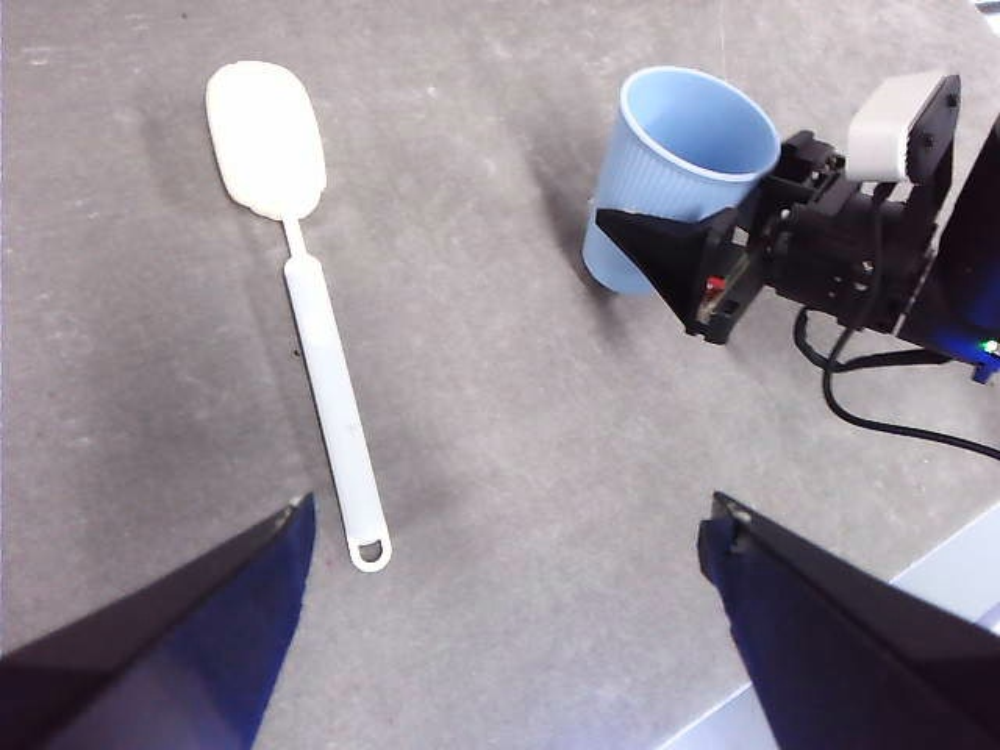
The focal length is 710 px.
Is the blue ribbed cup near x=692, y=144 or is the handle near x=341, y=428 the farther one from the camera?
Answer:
The blue ribbed cup.
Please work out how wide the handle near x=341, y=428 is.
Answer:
Approx. 1.9 cm.
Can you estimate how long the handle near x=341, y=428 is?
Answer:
Approx. 16.7 cm.
